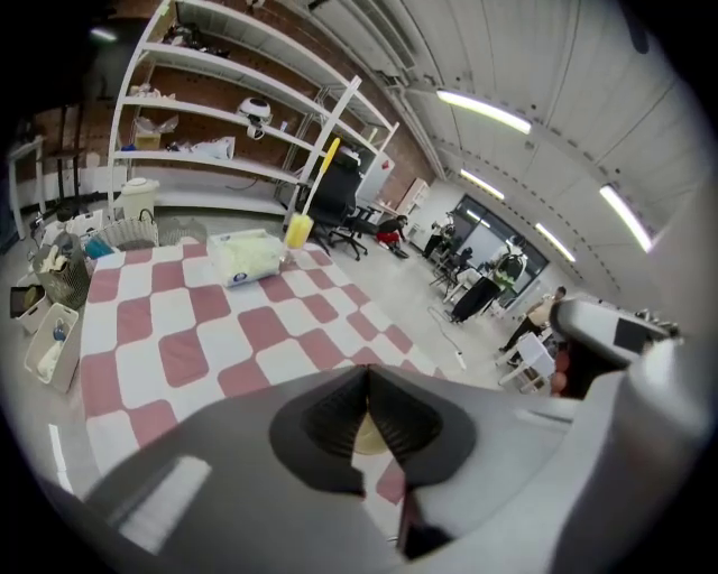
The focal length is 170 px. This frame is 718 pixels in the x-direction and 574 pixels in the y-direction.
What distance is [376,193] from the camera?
9.255 feet

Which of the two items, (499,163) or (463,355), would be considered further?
(499,163)

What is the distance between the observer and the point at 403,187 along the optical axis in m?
4.199

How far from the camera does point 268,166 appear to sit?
1.635 m

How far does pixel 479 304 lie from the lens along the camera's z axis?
2.350m

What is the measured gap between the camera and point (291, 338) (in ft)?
0.929

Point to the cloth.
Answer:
(169, 338)

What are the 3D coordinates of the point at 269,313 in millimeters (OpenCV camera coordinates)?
(-178, 55, 296)

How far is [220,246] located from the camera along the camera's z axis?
25.4cm

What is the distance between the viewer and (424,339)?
5.750 feet

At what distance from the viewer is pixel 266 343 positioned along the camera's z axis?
0.819 feet

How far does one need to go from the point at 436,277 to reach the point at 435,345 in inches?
108.83

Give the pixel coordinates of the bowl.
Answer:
[369, 438]

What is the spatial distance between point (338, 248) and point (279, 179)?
1306mm

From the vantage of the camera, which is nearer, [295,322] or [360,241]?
[295,322]

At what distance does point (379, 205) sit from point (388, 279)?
1.763m

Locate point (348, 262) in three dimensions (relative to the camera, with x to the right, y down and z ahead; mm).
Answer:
(-189, -279, 2154)

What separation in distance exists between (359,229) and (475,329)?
2717 millimetres

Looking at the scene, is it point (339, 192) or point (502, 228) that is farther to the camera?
point (502, 228)
